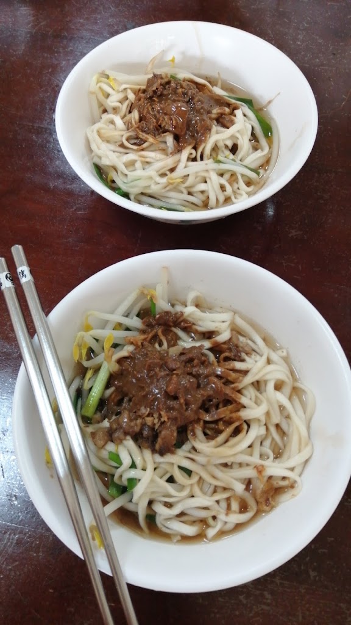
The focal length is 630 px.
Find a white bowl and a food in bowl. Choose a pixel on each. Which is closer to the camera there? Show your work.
White bowl: pixel (207, 60), depth ≈ 45.4 cm
Food in bowl: pixel (189, 415), depth ≈ 31.0 cm
Compare the depths: 31.0 < 45.4
Closer: food in bowl
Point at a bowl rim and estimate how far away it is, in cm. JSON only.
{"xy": [186, 215], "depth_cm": 36.5}
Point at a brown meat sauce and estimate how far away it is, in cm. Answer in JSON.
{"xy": [168, 389], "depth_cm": 30.8}
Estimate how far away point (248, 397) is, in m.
0.33
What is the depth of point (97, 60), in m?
0.43
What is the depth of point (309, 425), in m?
0.33
